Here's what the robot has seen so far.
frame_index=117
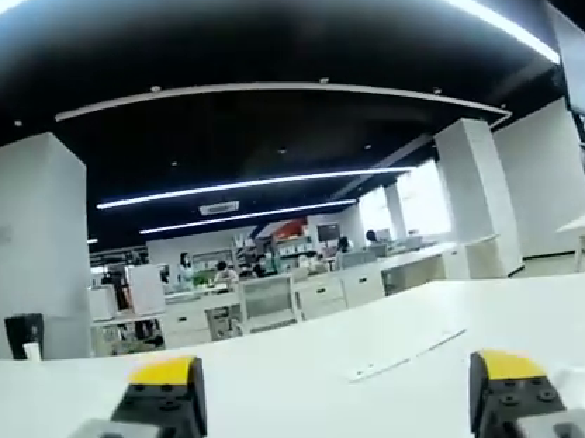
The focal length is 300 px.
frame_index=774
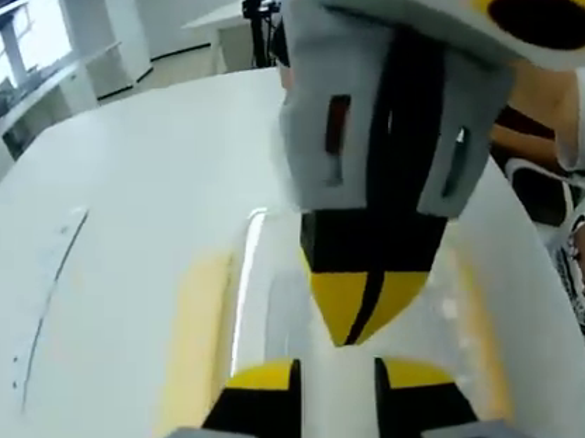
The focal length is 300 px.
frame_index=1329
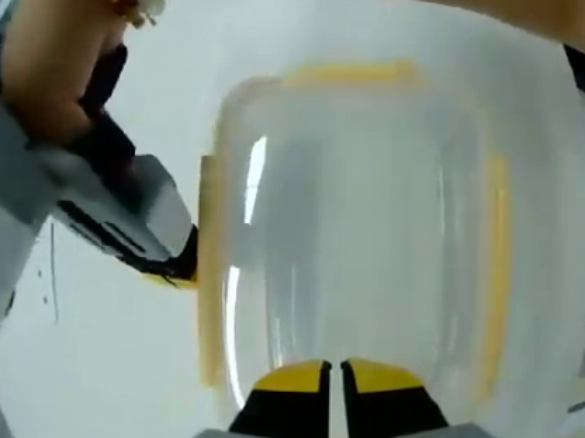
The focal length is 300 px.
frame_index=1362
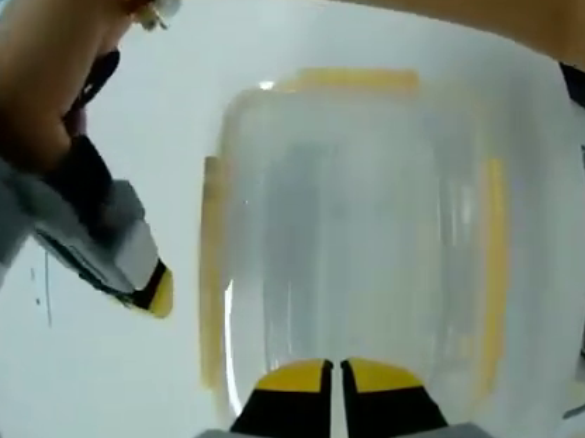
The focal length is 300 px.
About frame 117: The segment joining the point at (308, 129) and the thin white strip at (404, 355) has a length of 3.7 m.
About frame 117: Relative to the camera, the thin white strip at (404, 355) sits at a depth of 0.5 m.
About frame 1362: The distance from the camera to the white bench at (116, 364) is 0.2 m.
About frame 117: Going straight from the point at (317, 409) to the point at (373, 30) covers 2.8 m.
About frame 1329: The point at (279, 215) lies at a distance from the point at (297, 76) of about 0.1 m.
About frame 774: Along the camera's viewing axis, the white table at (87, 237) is 0.3 m out.
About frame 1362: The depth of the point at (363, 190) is 0.2 m.
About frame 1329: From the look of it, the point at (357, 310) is 0.2 m from the camera.
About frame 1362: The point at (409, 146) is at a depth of 0.2 m.
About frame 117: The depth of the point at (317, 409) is 0.4 m.
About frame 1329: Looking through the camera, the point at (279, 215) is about 0.2 m away.
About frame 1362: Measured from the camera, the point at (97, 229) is 0.1 m away.
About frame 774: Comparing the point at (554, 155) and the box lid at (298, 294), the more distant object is the point at (554, 155).
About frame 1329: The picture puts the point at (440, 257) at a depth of 0.2 m.
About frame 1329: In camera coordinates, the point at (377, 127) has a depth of 0.2 m.
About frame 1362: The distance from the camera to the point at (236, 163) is 0.2 m.
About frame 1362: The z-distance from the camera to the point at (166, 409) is 0.2 m.
